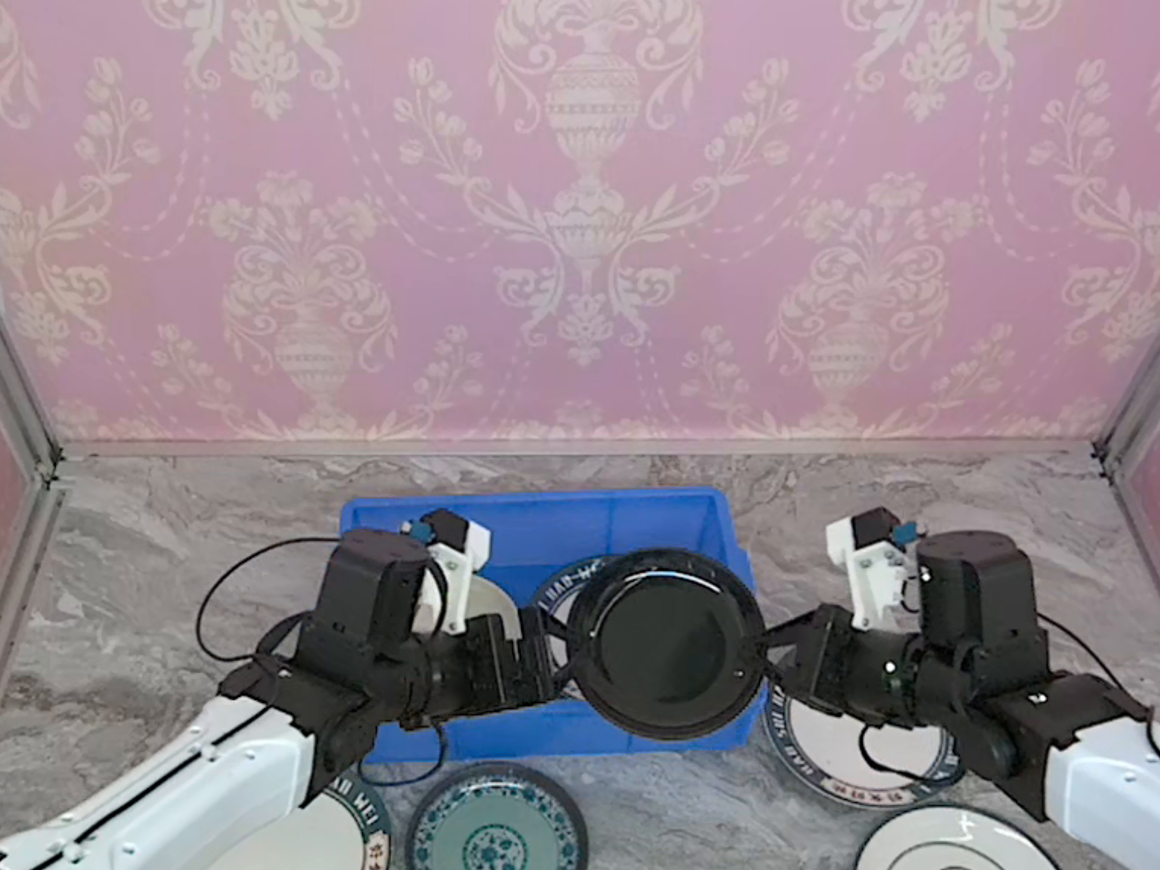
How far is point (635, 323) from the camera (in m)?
1.147
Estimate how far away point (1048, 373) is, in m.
1.199
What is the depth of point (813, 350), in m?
1.174
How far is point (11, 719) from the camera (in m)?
1.032
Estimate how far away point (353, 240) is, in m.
1.070
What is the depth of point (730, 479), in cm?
121.4
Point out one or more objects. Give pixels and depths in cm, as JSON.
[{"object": "teal patterned plate", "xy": [495, 849], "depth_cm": 93.8}]
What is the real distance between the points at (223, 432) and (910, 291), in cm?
74.8
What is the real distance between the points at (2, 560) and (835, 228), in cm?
92.4
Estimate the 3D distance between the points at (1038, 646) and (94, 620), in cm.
84.1
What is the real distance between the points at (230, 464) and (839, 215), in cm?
67.9
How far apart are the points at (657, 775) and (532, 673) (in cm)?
27.5
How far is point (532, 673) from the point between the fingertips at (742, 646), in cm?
18.5
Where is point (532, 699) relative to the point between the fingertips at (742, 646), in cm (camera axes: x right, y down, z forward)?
-16.1, 2.9, -9.1
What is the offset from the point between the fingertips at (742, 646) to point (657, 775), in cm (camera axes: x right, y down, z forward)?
-4.8, 12.4, 13.4
